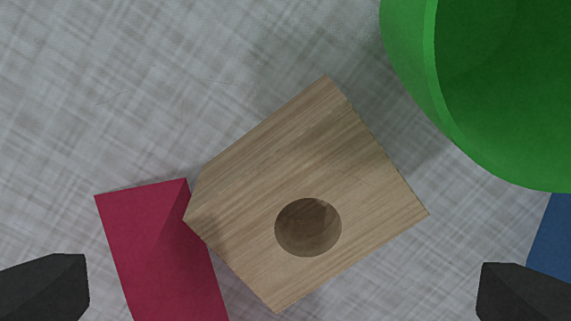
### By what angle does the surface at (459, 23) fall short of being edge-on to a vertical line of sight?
90°

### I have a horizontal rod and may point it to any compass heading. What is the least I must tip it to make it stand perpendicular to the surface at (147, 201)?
0°

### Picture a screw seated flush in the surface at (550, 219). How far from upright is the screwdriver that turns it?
90°

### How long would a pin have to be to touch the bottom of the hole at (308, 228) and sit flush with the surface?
1.1 inches

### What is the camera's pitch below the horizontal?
69°

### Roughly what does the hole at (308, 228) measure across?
1.0 inches

